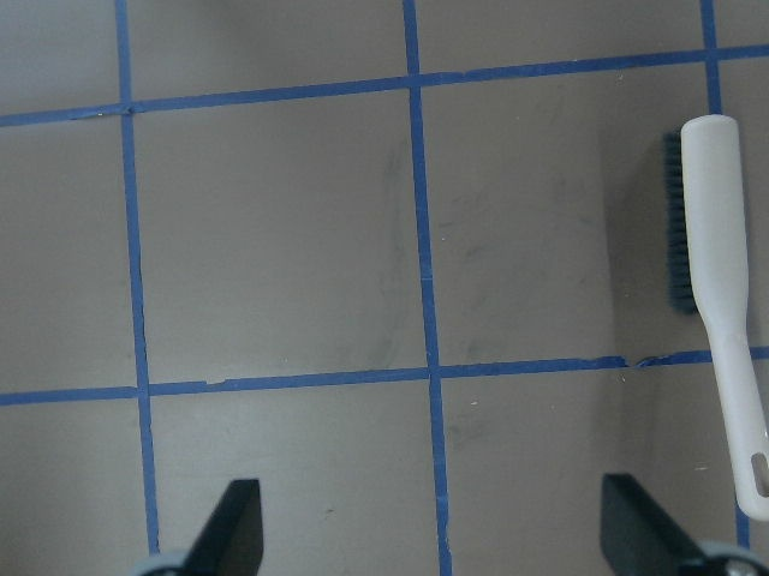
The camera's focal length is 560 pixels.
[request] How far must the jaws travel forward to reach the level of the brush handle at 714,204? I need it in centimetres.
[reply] 24.0
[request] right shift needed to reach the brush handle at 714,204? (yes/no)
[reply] yes
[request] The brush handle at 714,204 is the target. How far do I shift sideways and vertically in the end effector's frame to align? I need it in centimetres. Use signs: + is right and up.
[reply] [21.8, 9.6]
